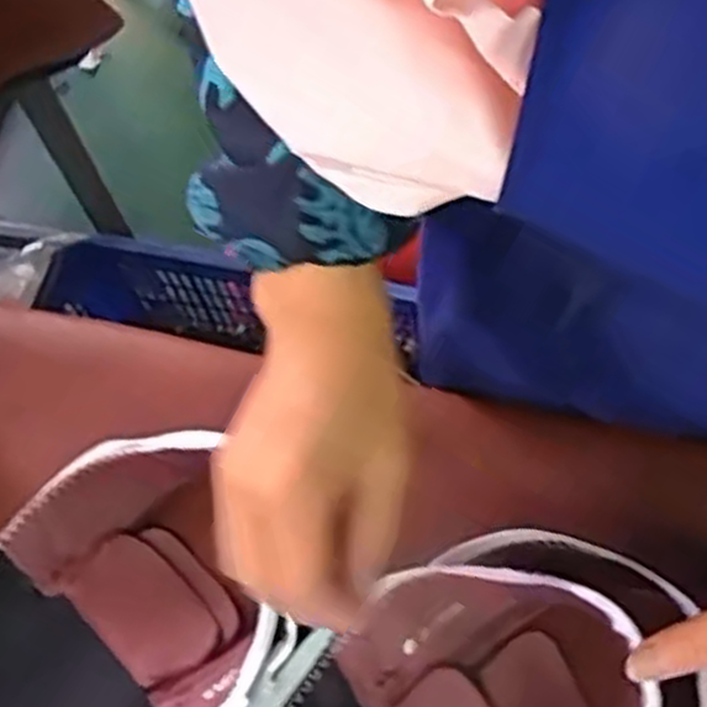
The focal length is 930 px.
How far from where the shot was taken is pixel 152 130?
6.348ft

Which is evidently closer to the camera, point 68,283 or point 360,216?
point 360,216

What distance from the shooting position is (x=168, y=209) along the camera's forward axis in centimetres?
195.3

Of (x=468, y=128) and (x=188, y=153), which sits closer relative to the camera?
(x=468, y=128)

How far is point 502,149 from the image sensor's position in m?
0.250

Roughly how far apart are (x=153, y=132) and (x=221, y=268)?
821mm

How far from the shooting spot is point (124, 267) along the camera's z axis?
1209 mm

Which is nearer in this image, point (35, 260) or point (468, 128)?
point (468, 128)

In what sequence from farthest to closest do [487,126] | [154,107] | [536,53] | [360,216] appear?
[154,107]
[360,216]
[487,126]
[536,53]

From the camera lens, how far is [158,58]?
6.336 ft

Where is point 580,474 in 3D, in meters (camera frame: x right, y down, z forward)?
(0.139, 0.074, 0.562)

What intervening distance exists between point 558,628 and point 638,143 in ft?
1.093

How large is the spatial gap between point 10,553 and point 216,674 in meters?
0.136

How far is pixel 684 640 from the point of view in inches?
15.50

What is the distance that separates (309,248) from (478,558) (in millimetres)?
208

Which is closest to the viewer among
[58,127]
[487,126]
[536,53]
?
[536,53]

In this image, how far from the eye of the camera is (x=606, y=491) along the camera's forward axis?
0.552 m

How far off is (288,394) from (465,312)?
0.150 metres

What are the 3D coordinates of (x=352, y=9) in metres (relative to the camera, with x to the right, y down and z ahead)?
(0.000, -0.084, 0.235)

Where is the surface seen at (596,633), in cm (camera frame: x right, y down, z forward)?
(13.5, 15.5, 50.3)

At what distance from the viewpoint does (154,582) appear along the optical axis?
20.60 inches

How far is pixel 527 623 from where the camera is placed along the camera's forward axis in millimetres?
511

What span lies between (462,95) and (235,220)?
154 millimetres
